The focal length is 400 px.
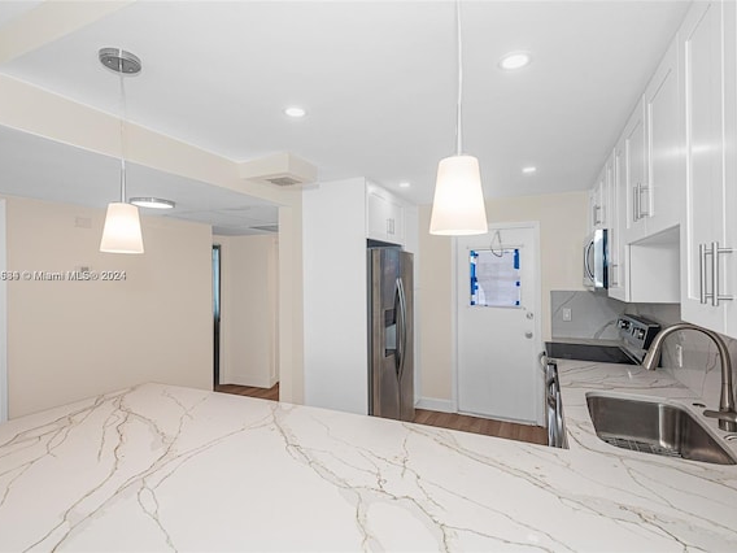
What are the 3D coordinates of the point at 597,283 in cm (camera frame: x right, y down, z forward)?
(144, 5, 245)

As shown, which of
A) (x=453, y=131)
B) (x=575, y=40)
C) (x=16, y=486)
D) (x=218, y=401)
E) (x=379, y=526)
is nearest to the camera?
(x=379, y=526)

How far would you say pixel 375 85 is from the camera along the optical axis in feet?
5.23

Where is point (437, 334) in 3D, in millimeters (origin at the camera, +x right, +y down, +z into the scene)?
(745, 617, 4206)

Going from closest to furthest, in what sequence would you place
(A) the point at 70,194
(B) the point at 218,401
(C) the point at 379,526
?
(C) the point at 379,526, (B) the point at 218,401, (A) the point at 70,194

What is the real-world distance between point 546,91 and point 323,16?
100cm

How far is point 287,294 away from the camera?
323cm

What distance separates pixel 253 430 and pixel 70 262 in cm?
245

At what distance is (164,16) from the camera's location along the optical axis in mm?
1170

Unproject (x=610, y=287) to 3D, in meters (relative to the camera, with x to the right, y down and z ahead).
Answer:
(1.42, 0.06, 2.29)

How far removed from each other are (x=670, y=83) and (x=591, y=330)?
2830 millimetres

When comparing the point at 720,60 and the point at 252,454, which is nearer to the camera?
the point at 720,60

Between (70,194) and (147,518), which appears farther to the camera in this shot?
(70,194)

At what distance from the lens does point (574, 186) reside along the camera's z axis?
3.42m

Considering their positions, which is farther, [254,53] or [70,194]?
[70,194]

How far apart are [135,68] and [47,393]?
2.55 metres

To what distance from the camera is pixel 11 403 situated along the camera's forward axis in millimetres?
2621

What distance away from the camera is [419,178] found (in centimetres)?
312

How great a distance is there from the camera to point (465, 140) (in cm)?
225

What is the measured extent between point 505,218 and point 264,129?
268 centimetres

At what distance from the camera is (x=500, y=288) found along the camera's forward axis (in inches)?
156

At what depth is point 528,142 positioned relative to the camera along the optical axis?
2.29m

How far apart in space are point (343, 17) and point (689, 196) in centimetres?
112
